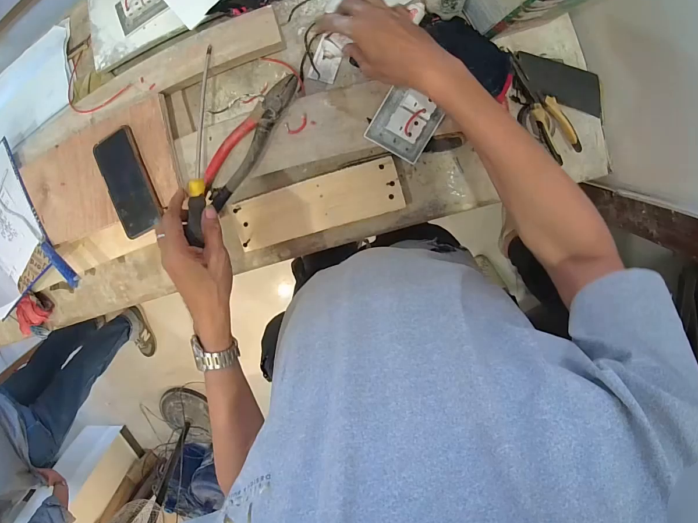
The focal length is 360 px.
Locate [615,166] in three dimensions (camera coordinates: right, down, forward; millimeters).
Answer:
(509, -182, 524)

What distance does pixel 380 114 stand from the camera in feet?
1.452

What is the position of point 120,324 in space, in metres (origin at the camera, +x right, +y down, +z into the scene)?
(-1.145, 0.315, 1.508)

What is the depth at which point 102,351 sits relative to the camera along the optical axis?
1.343 meters

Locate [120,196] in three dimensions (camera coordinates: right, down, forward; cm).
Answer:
(-34.9, -10.2, 46.0)

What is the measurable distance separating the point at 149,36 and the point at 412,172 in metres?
0.484

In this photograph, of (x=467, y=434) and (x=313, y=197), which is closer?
(x=467, y=434)

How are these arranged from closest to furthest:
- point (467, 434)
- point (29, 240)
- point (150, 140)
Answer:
point (467, 434)
point (150, 140)
point (29, 240)

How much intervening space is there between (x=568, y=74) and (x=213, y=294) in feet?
2.010

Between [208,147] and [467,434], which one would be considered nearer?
[467,434]

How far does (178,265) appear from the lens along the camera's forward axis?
38.7 centimetres

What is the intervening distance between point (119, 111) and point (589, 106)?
2.409 ft

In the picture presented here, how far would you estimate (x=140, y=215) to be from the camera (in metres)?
0.469

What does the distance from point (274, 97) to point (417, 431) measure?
1.374 ft

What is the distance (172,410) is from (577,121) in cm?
226.4

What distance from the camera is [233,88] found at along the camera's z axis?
0.492m

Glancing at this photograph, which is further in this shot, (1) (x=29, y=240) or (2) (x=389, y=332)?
(1) (x=29, y=240)

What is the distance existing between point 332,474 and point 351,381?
0.078 meters

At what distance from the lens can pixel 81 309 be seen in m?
0.617

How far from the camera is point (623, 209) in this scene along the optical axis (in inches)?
20.34

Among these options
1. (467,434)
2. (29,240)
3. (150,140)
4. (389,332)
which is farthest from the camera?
(29,240)

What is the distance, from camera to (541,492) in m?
0.146

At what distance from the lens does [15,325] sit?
0.676 metres
